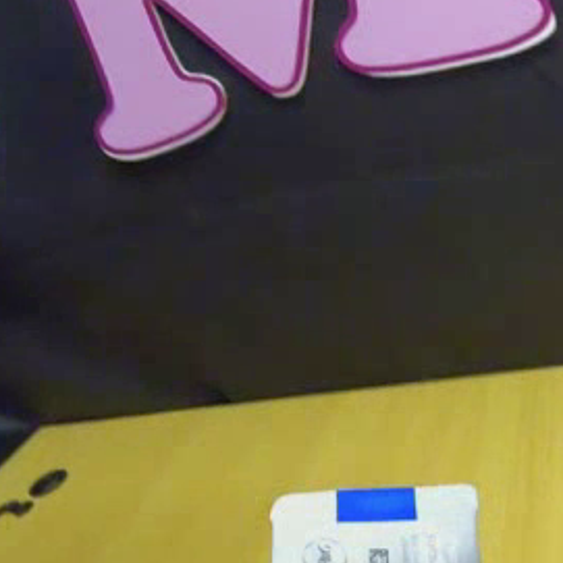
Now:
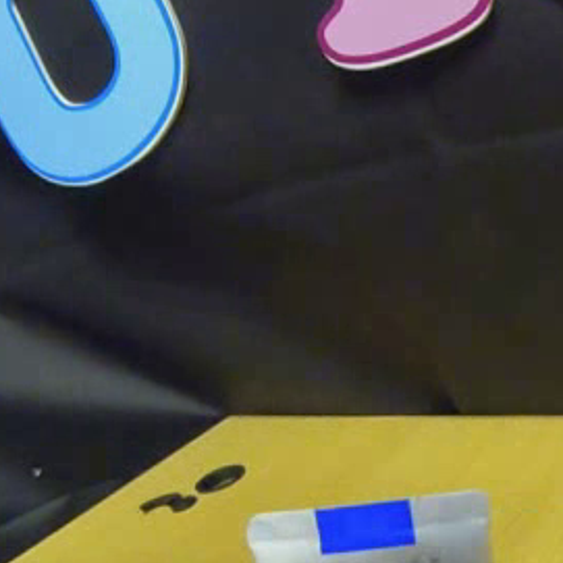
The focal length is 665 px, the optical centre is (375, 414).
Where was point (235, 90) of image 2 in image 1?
[28, 174]
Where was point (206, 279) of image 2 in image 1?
[13, 319]
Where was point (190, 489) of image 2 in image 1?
[25, 495]
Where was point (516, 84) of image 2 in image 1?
[249, 161]
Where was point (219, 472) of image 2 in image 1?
[45, 477]
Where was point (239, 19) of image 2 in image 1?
[31, 112]
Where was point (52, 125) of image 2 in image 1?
out of view
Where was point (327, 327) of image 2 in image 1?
[117, 349]
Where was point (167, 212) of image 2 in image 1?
out of view
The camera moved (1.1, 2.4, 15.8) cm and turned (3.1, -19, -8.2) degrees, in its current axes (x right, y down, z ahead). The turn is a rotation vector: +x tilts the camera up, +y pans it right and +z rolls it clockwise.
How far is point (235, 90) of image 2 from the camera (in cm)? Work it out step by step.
Match in image 1: (28, 174)
Lens distortion: too large to triangulate
Depth ≈ 44.7 cm
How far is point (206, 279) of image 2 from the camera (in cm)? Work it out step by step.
Match in image 1: (13, 319)
Lens distortion: too large to triangulate
Depth ≈ 61.4 cm
